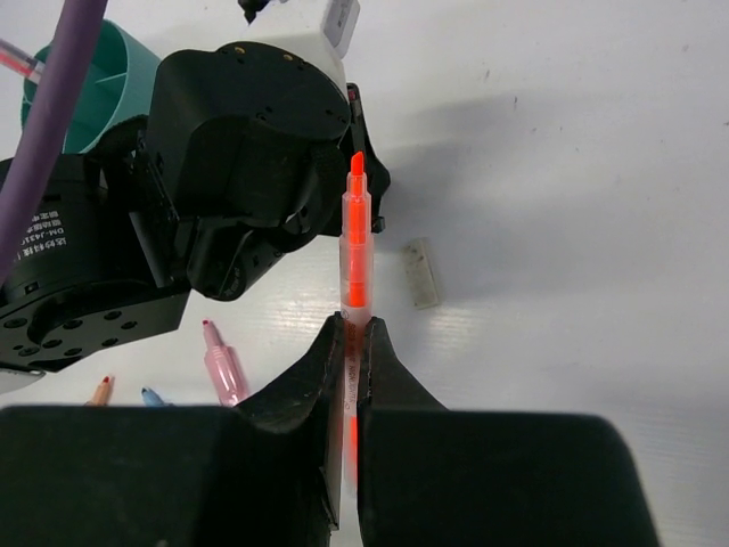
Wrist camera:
Q: I want to know how far point [68, 310] is from the camera.
A: It's roughly 6.3 inches from the lens.
Q: Report the depth value at point [237, 116].
A: The camera is 5.9 inches from point [237, 116].
Q: How far away does point [156, 24] sit from the point where this was shot?
A: Close to 21.2 inches.
